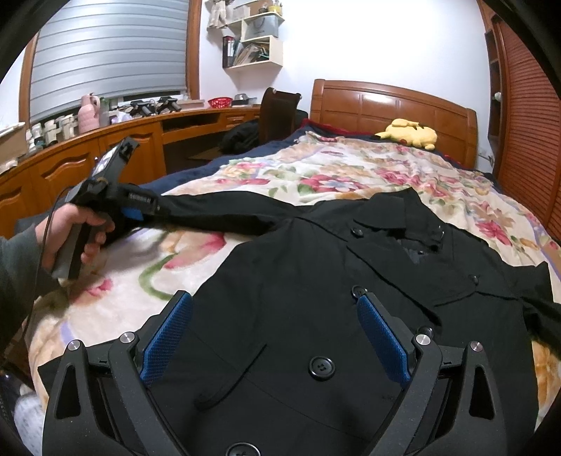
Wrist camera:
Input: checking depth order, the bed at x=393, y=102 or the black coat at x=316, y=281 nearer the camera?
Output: The black coat
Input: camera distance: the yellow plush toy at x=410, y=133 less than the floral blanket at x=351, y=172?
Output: No
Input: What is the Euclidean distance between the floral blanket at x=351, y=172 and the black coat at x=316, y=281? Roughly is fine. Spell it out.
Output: Fifty-eight centimetres
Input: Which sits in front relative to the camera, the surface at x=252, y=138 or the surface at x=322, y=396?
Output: The surface at x=322, y=396
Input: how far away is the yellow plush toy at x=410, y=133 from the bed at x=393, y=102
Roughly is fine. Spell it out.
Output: Thirty-seven centimetres
